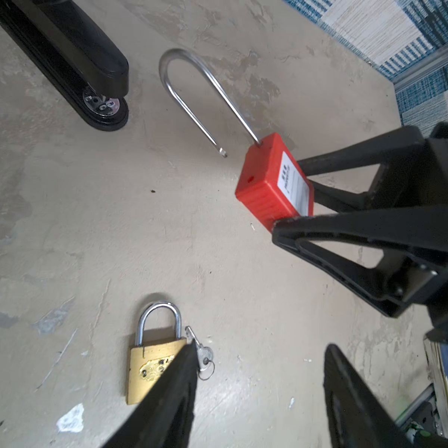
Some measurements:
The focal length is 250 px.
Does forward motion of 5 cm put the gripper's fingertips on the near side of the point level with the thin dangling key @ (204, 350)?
yes
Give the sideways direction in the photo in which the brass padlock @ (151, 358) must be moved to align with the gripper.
right
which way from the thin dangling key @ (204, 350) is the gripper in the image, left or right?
right
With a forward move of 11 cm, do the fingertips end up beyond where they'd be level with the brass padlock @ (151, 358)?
yes
